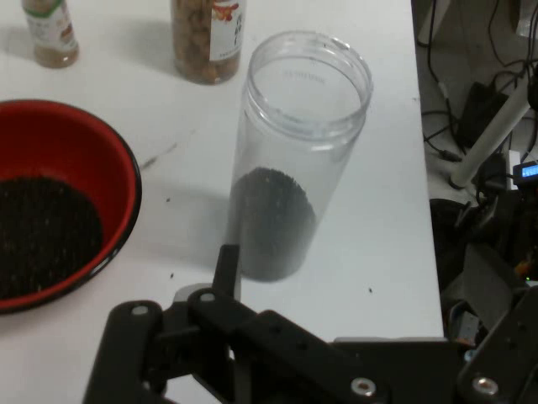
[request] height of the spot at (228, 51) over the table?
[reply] About 3.8 cm
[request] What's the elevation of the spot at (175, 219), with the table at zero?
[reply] About 0.0 cm
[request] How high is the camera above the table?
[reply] About 34.5 cm
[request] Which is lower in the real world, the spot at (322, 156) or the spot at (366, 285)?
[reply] The spot at (366, 285)
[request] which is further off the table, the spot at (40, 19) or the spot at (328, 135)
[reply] The spot at (328, 135)
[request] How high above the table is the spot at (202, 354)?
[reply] About 20.8 cm
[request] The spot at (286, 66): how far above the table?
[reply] About 16.6 cm
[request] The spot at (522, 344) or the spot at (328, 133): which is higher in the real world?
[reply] The spot at (522, 344)
